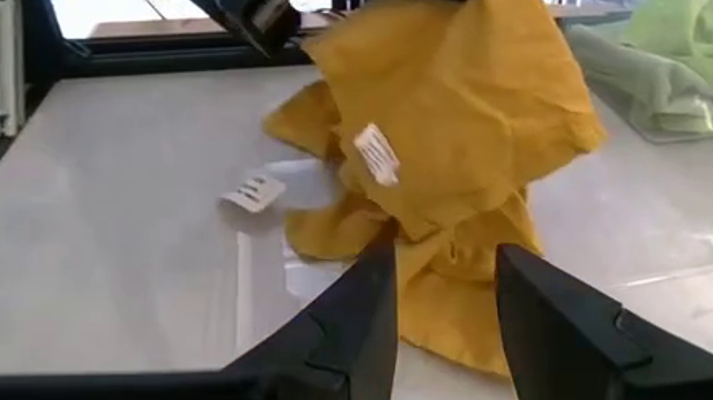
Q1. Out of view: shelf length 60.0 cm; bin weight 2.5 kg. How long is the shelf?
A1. 60.0 cm

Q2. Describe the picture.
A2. A mustard-yellow cloth with a white label is bunched up and partly raised above a pale tabletop, with dark gripper fingers in front and green fabric at the top right.

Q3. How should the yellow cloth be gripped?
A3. Pinch a fold or edge gently

Q4. Let me check the distance from the small white tag at (251, 190) to point (261, 94). Measure in cm. Digits only.
A4. 17

Q5. Depth of the small white tag at (251, 190) from the viewer, in cm? Digits only.
A5. 42

